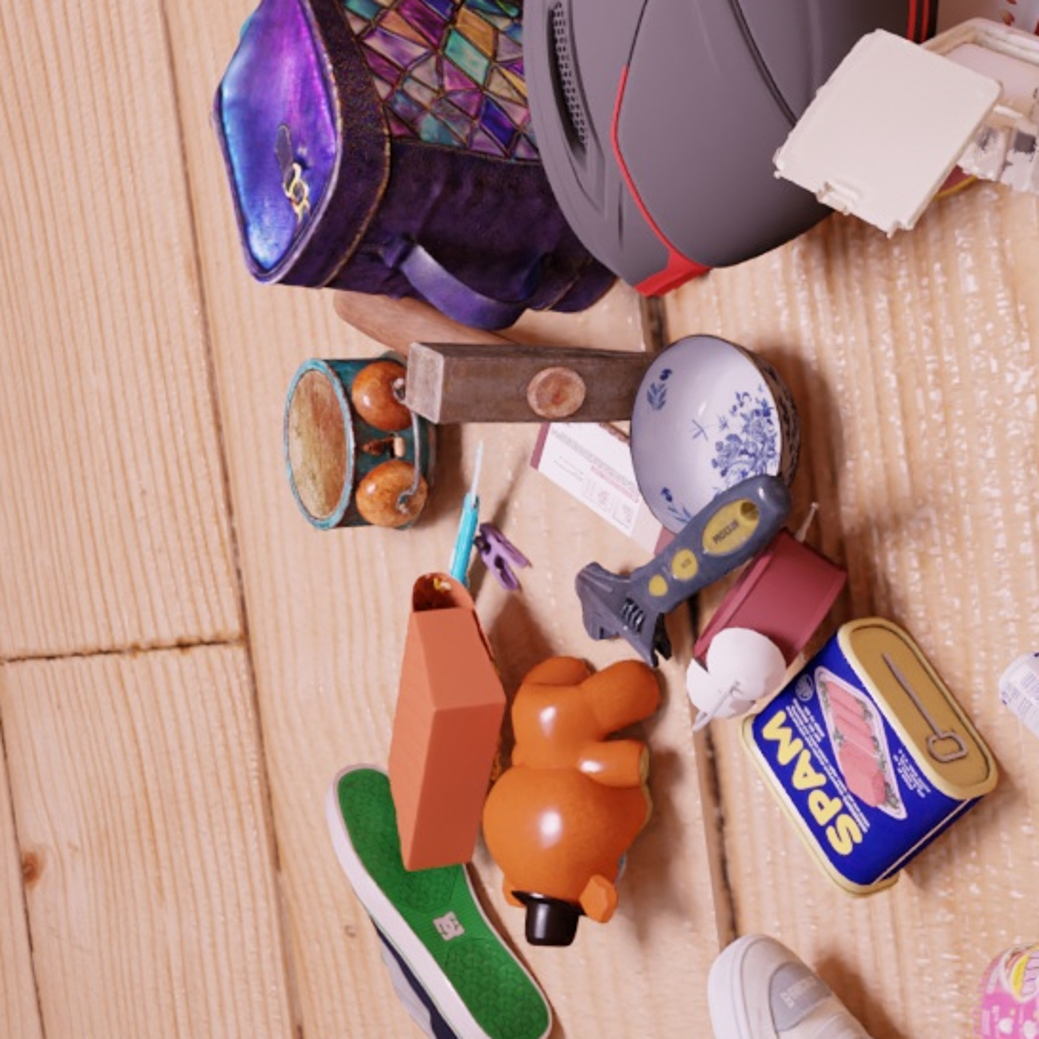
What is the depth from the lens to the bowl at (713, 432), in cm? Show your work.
Edge pixels: (680, 339), (680, 530)
True span across the line of sight ~ 10.4 cm
Span in pixels = 530 - 339 = 191 px
Focal length ~ 1750 px
Distance from the camera = focal length * true span / span in pixels = 1750 * 10.4 / 191 = 95.3 cm
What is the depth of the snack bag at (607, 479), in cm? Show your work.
Edge pixels: (537, 439), (668, 536)
True span across the line of sight ~ 9.7 cm
Span in pixels = sqrt((668 - 537)**2 + (536 - 439)**2) = 163 px
Distance from the camera = focal length * true span / span in pixels = 1750 * 9.7 / 163 = 104.1 cm
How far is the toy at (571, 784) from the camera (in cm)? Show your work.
Edge pixels: (620, 661), (543, 947)
True span across the line of sight ~ 17.7 cm
Span in pixels = sqrt((620 - 543)**2 + (947 - 661)**2) = 296 px
Distance from the camera = focal length * true span / span in pixels = 1750 * 17.7 / 296 = 104.6 cm
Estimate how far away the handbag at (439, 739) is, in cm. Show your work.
Edge pixels: (458, 581), (414, 871)
True span across the line of sight ~ 18.8 cm
Span in pixels = sqrt((458 - 414)**2 + (871 - 581)**2) = 293 px
Distance from the camera = focal length * true span / span in pixels = 1750 * 18.8 / 293 = 112.3 cm
